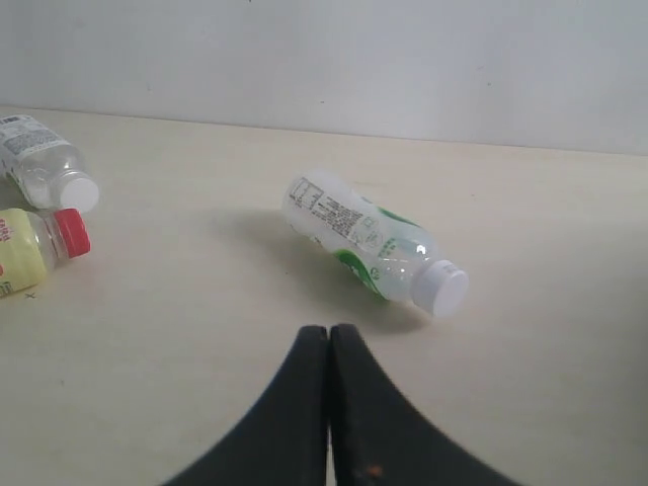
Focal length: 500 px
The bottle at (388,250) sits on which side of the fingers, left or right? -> Right.
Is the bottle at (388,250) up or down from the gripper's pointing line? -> Down.
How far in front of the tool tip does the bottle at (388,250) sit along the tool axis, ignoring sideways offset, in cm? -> Approx. 23 cm.
